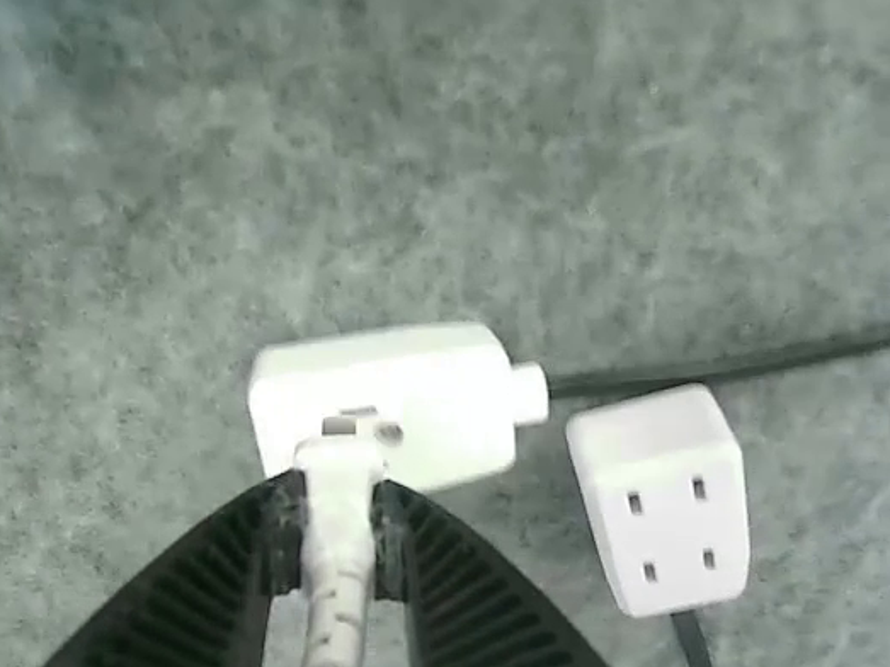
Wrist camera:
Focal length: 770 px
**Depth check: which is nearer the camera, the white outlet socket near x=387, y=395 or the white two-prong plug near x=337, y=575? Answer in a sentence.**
The closer one is the white two-prong plug.

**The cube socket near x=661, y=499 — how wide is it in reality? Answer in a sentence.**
It's about 3.0 cm across.

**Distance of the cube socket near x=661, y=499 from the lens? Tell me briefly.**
14.8 cm, roughly.

